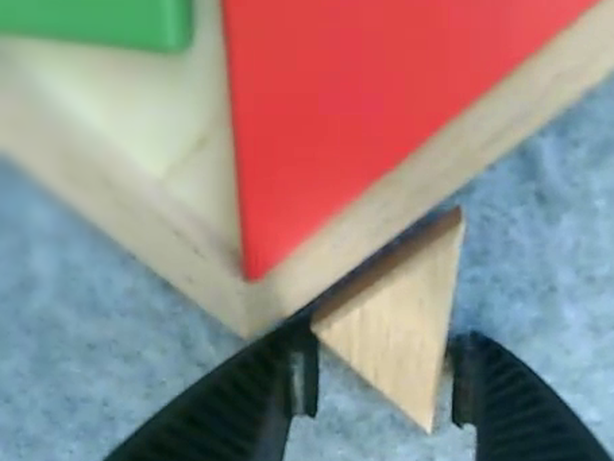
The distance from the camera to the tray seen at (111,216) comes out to 10 cm.
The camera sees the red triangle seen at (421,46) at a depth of 8 cm.
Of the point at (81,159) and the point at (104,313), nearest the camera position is the point at (81,159).
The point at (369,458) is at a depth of 14 cm.
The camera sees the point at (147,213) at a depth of 10 cm.
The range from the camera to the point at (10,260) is 12 cm.
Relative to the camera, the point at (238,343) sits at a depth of 12 cm.
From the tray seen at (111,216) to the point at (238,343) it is 4 cm.
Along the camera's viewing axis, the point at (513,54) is 8 cm out.
